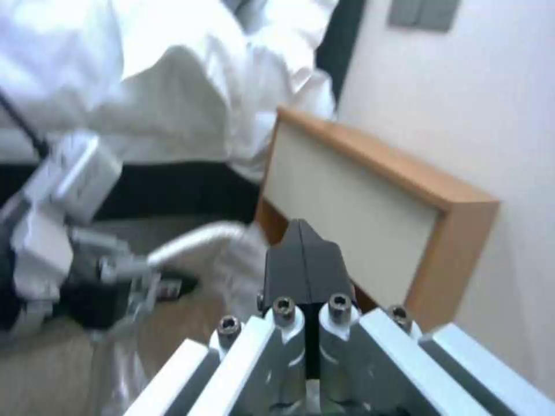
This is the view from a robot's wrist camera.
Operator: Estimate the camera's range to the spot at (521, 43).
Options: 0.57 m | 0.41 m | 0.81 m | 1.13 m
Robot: 0.57 m
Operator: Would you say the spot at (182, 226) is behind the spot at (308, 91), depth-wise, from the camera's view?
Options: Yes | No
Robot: No
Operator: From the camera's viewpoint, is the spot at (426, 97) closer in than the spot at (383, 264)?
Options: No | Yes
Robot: No
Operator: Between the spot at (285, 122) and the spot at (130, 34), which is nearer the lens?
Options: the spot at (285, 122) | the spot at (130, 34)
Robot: the spot at (130, 34)
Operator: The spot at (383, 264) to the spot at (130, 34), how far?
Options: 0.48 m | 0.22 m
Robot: 0.48 m
